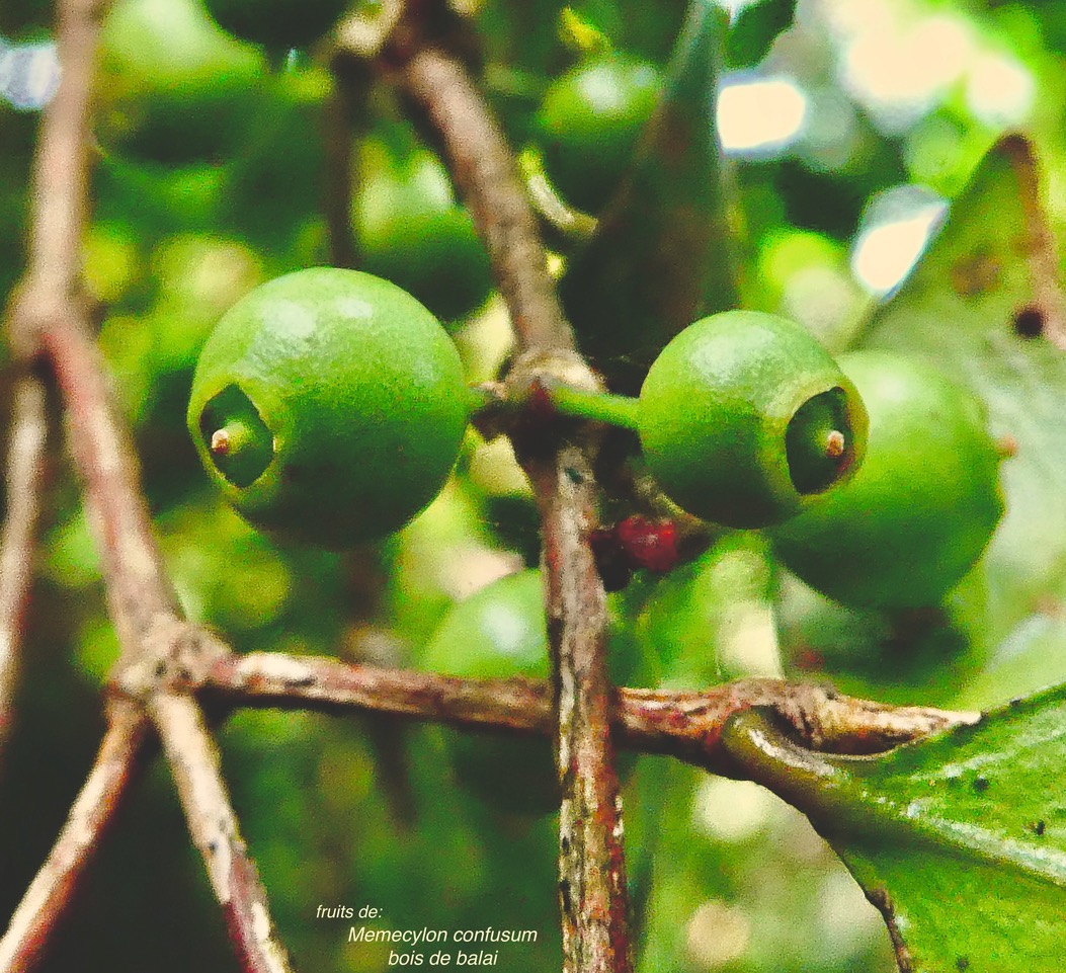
Q: distance between the round green fruit at [328, 406] and the brown twig at [534, 706], in centimeters?
=> 1.4 cm.
Would you mind estimating how wide the round green fruit at [328, 406] is, in centimeters?
=> 1.0 cm.
What's the span of the fruit cluster at [701, 421] along its longest direction?
A) 4.4 cm
B) 3.0 cm
C) 6.4 cm
=> B) 3.0 cm
how far apart the thin stem at [595, 406] and the fruit cluster at [701, 421]
Report lengths in centimeters.
=> 0.8 cm.
For this image, determine the depth of the brown twig at [534, 706].
A) 4.5 cm
B) 7.1 cm
=> B) 7.1 cm
